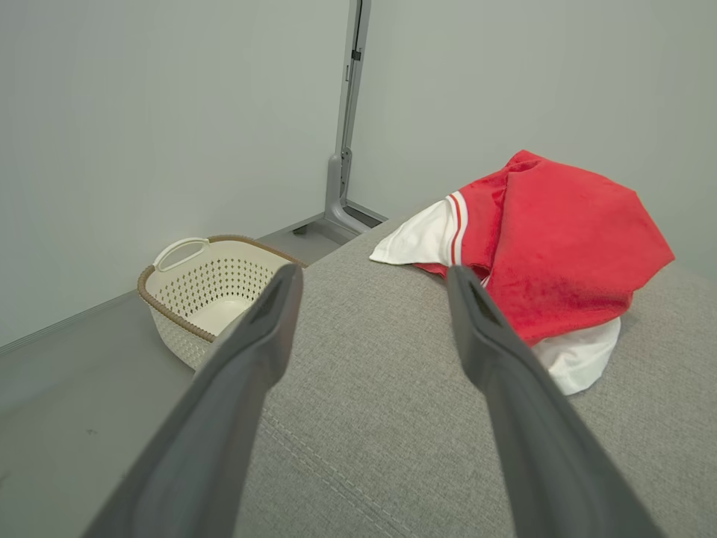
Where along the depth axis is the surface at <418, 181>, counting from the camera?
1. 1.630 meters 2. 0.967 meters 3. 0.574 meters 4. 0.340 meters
2.
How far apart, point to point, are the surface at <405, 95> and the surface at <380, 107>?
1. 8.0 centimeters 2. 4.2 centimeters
1.
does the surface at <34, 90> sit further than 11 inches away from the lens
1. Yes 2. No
1.
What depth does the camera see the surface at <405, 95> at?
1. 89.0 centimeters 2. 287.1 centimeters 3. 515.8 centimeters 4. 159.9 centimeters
1.
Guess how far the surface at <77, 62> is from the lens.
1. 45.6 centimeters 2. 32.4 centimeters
1.
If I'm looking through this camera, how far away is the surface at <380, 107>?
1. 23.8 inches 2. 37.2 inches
2.
